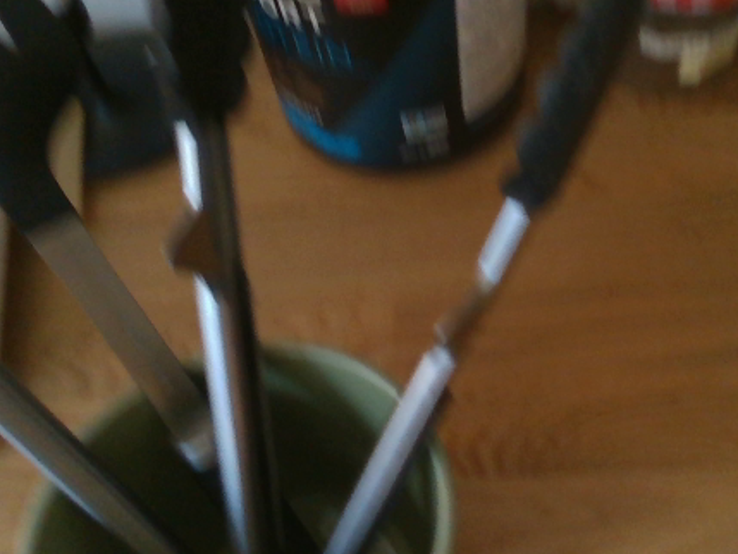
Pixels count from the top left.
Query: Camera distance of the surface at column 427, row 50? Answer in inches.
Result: I'd estimate 17.3 inches.
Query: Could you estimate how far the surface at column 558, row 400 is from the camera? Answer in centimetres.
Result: Somewhere near 46.5 centimetres.
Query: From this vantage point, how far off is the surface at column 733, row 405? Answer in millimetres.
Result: Roughly 454 millimetres from the viewpoint.
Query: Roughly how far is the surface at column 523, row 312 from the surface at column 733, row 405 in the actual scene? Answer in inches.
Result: I'd say 4.0 inches.
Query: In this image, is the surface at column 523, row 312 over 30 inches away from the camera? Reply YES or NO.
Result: NO
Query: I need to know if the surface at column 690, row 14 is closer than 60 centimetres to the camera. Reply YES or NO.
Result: YES
